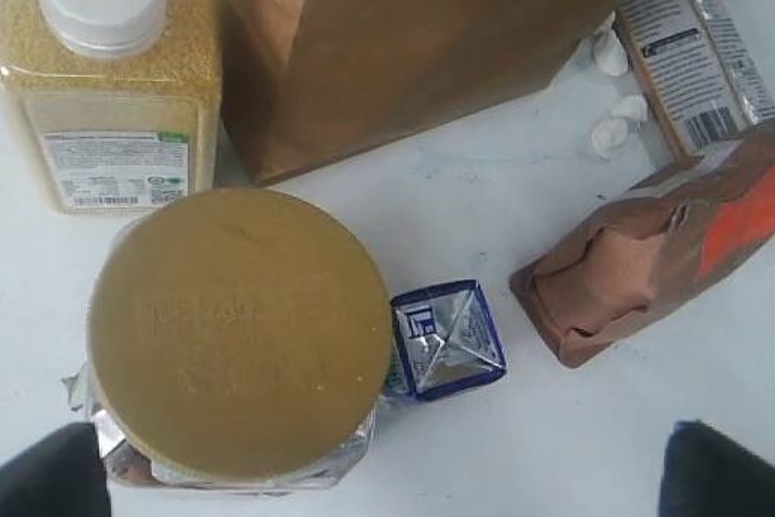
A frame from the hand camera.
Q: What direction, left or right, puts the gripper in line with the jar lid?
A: left
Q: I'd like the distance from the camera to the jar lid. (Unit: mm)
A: 223
